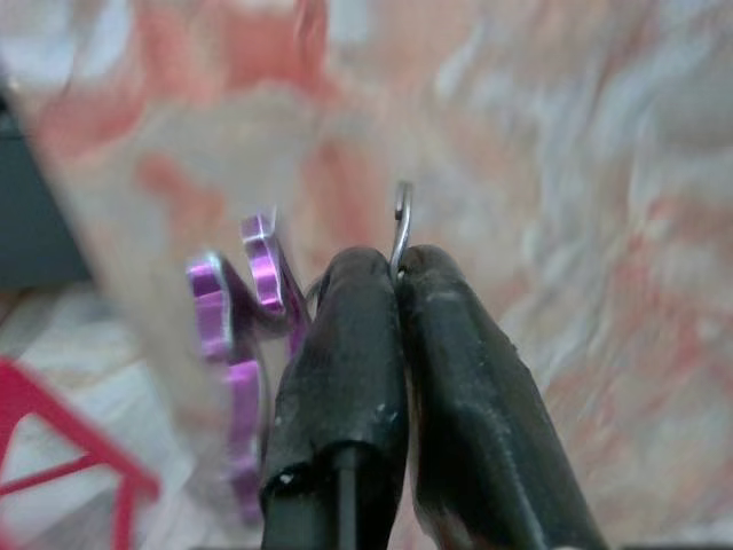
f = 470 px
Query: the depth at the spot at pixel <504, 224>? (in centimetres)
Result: I'd say 25.9 cm.
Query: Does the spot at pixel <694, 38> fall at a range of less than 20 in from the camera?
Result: Yes.
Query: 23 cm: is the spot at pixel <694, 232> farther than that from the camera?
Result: Yes.
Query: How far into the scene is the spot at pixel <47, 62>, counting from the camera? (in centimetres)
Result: Roughly 18.4 cm.
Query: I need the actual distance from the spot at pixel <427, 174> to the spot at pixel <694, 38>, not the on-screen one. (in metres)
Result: They're about 0.140 m apart.
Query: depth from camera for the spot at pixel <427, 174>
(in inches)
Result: It's 9.3 in away.
